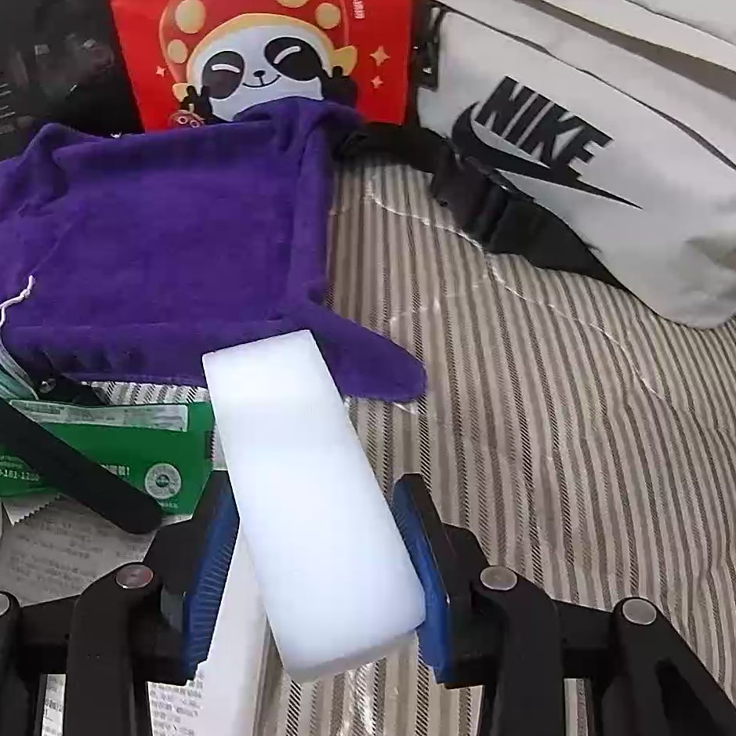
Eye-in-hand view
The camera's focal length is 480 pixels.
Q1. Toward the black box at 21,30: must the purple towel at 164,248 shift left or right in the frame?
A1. left

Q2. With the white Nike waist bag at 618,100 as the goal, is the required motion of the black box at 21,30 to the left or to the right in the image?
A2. right

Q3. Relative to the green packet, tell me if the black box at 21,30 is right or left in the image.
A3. left

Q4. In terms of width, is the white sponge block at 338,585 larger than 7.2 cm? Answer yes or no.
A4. No.

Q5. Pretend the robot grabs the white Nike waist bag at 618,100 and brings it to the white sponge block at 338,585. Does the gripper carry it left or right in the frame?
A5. left

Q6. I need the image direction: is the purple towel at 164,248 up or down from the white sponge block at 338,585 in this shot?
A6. up

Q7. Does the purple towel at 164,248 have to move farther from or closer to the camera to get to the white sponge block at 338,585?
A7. closer

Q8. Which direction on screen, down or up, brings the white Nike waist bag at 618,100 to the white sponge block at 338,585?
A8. down

